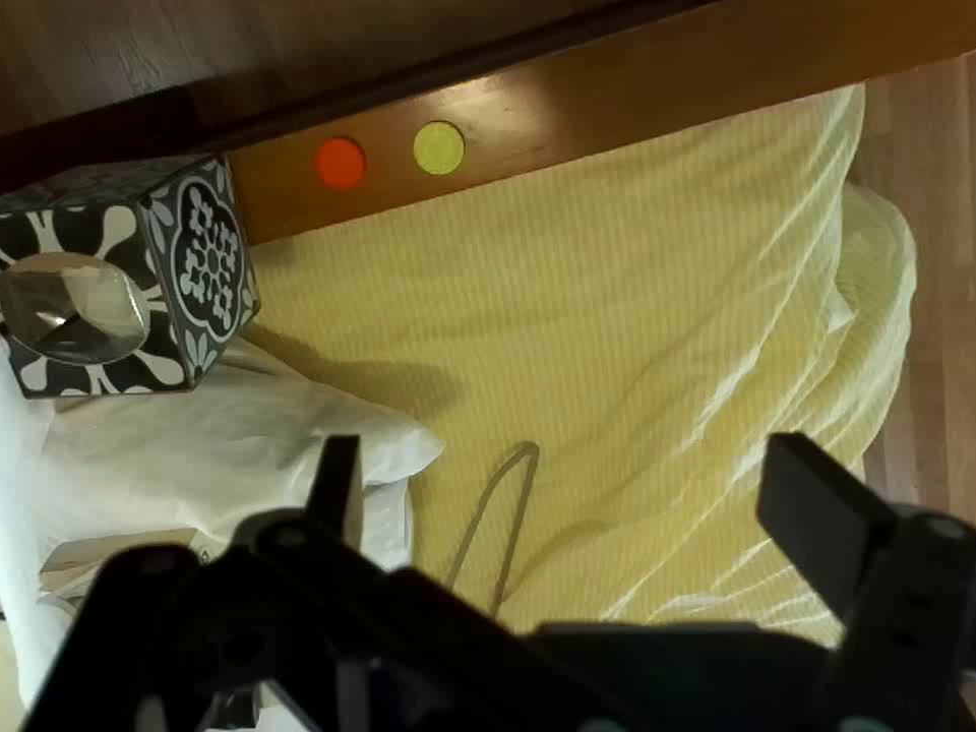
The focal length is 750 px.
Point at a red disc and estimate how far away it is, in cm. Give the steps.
Position in the image: (340, 162)
Opposite edges: (340, 137), (340, 190)
Size in pixels = 190 - 137 = 53 px
Actual size ~ 3.6 cm
Distance from the camera = focal length * actual size / size in pixels = 750 * 3.6 / 53 = 50.9 cm
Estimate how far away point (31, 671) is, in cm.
68.7
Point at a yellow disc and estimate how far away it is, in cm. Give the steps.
Position in the image: (438, 147)
Opposite edges: (438, 121), (438, 175)
Size in pixels = 175 - 121 = 54 px
Actual size ~ 3.5 cm
Distance from the camera = focal length * actual size / size in pixels = 750 * 3.5 / 54 = 48.6 cm
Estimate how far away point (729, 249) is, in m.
0.560
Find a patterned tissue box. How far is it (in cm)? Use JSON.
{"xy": [97, 306], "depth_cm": 46.7}
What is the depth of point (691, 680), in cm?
8.8
